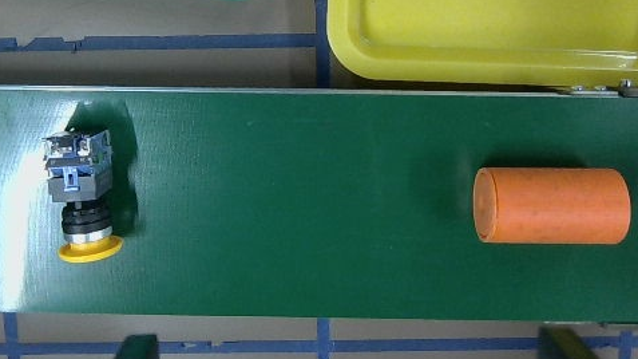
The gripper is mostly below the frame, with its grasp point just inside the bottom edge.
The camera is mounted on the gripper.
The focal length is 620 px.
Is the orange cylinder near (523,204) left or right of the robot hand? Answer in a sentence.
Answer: The lateral correction needed for the orange cylinder near (523,204) is to the right.
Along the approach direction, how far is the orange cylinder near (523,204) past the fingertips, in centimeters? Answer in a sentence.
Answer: For the fingertips to be even with the orange cylinder near (523,204), the arm must advance 20.7 cm.
